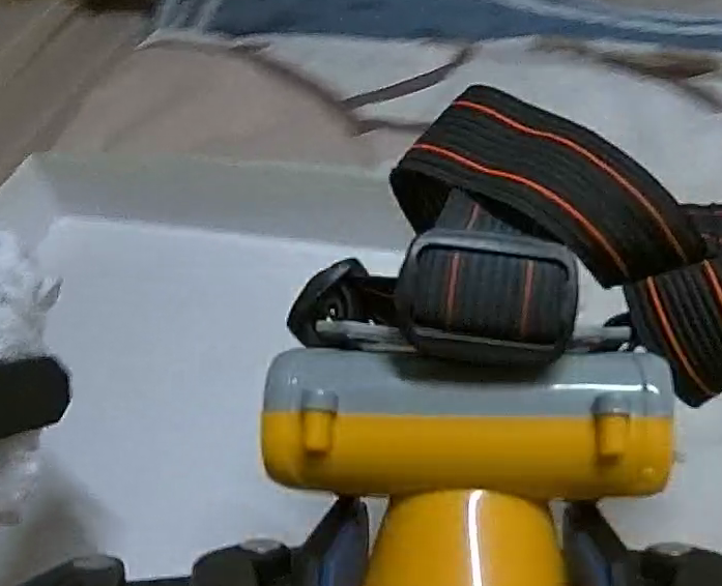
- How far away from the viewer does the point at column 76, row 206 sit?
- 475 mm
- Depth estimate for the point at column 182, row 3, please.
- 613 mm
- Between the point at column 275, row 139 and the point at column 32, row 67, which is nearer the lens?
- the point at column 275, row 139
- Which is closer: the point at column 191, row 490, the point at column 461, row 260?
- the point at column 461, row 260
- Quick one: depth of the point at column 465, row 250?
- 122 mm
